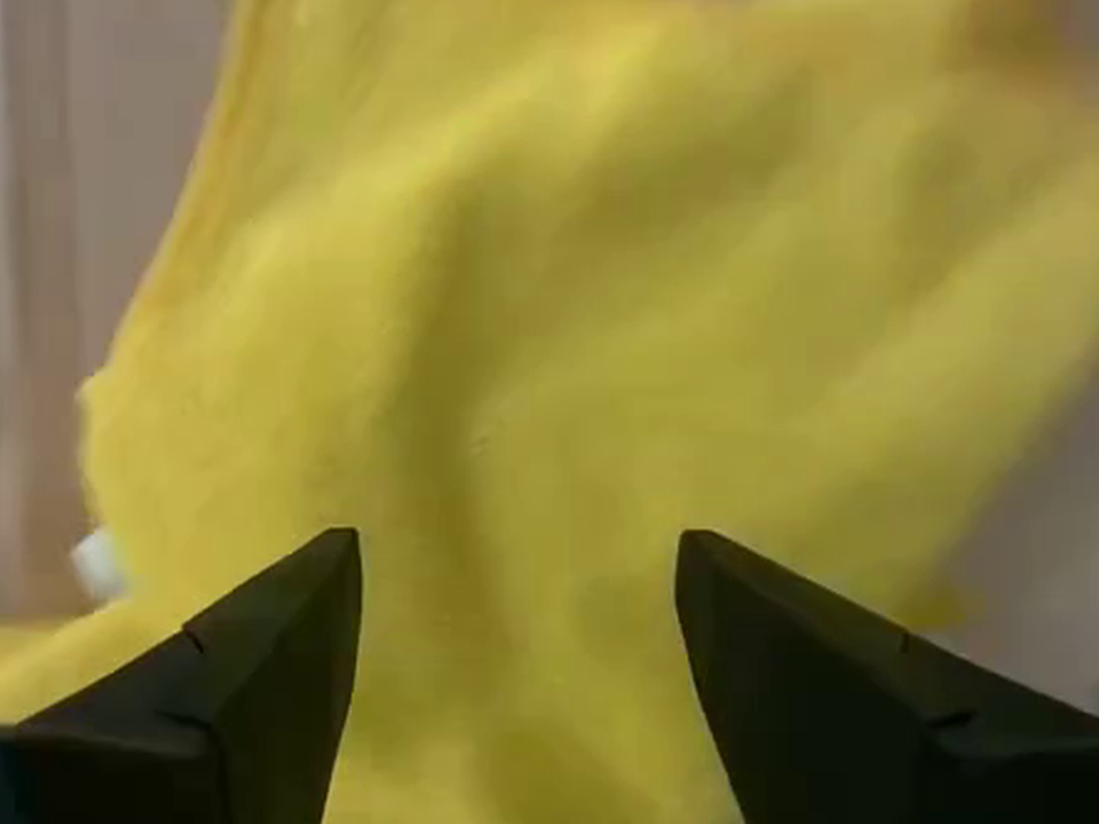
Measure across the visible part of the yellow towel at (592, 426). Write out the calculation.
Real size ≈ 17.6 cm
Opposite edges: (180, 199), (947, 622)
Apparent size = √((947 - 180)² + (622 - 199)²) = 876 px
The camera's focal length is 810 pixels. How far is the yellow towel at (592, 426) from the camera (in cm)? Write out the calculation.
Distance = focal length · real size / apparent size = 810 · 17.6 / 876 = 16.3 cm
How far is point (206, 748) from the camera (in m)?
0.055
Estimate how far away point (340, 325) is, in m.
0.148
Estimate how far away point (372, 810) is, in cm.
16.2
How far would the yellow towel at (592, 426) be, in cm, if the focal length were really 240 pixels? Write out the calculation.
Distance = focal length · real size / apparent size = 240 · 17.6 / 876 = 4.8 cm
